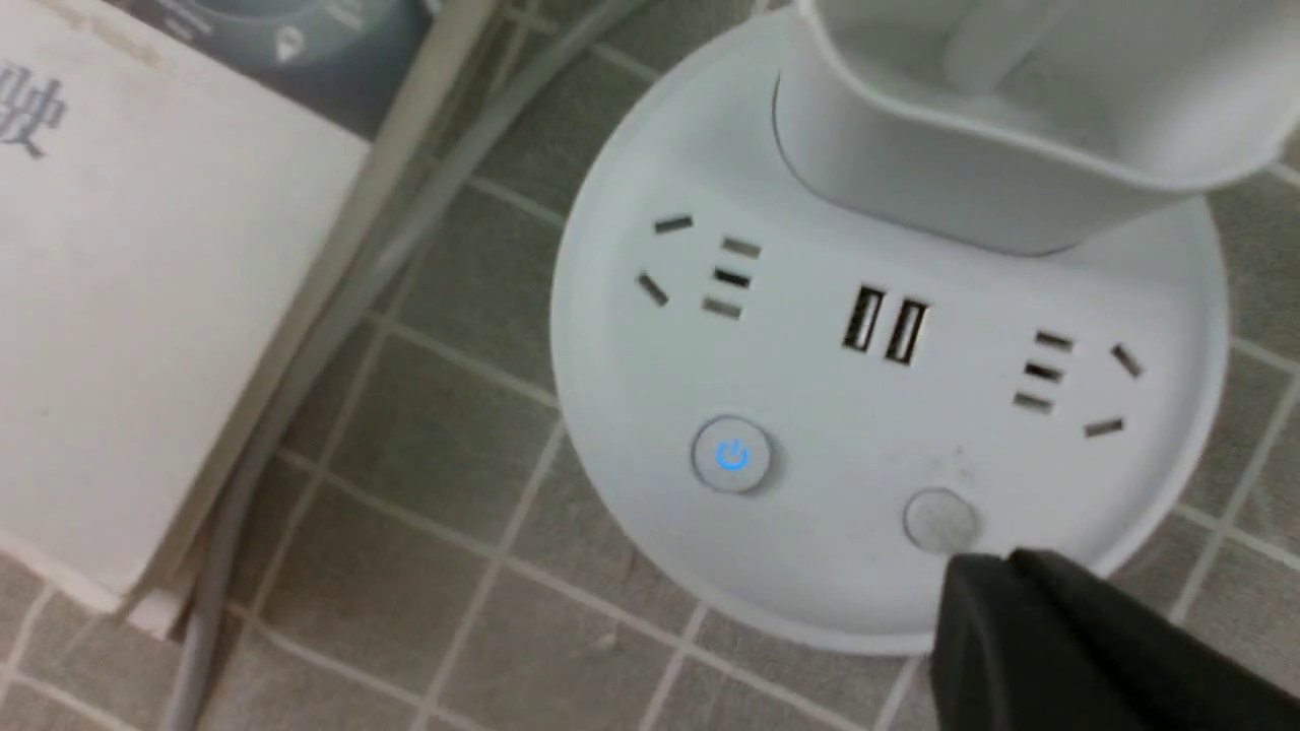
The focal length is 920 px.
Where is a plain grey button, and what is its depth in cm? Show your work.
Position in the image: (939, 519)
Endpoints: (904, 510), (978, 533)
Size in the image = sqrt((978 - 904)^2 + (533 - 510)^2) = 77 px
True size ≈ 1.5 cm
Distance from the camera = focal length * true size / size in the image = 920 * 1.5 / 77 = 17.9 cm
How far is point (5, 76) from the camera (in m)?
0.178
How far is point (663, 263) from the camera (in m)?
0.180
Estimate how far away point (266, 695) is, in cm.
21.4
